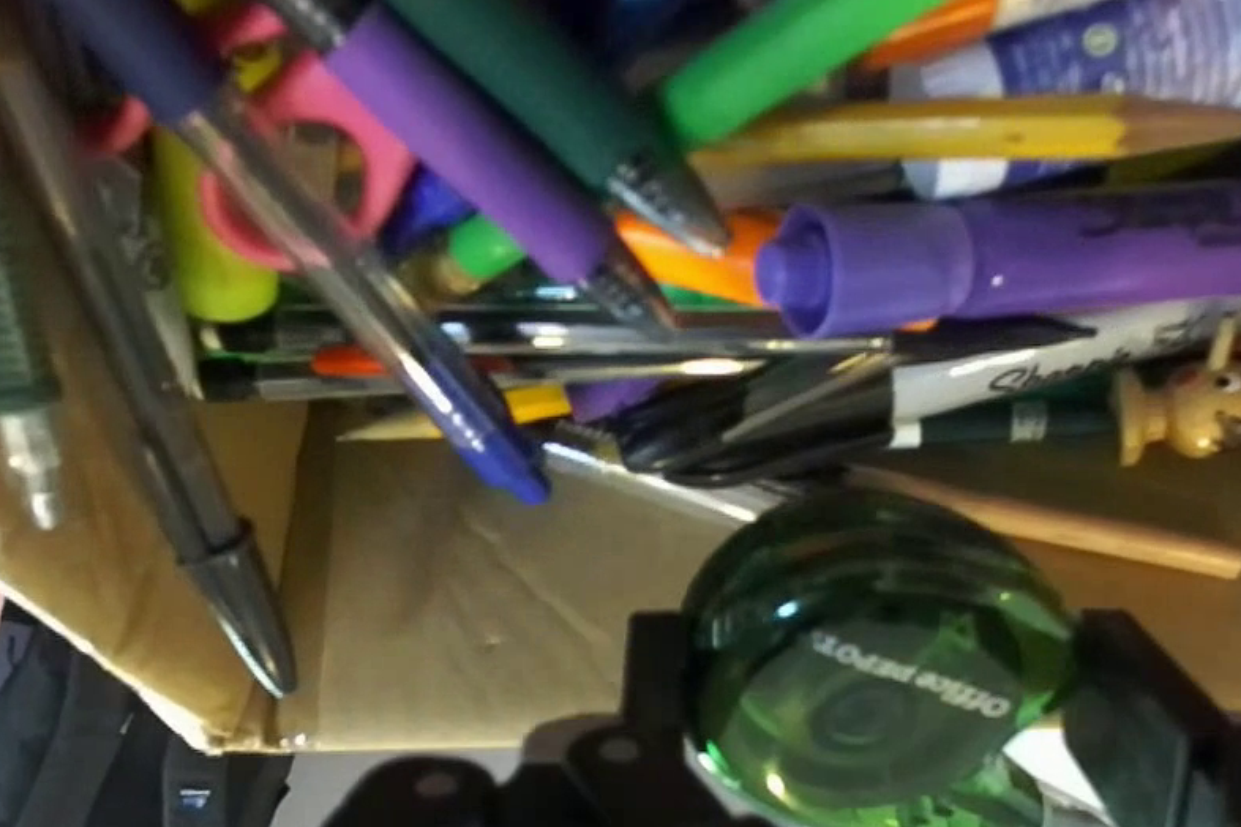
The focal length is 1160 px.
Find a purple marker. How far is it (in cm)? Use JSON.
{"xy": [869, 269], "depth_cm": 15.2}
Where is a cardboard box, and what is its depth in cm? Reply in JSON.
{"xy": [461, 595], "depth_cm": 22.4}
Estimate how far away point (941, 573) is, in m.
0.15
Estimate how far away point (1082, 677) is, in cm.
16.1
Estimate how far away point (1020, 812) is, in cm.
17.5
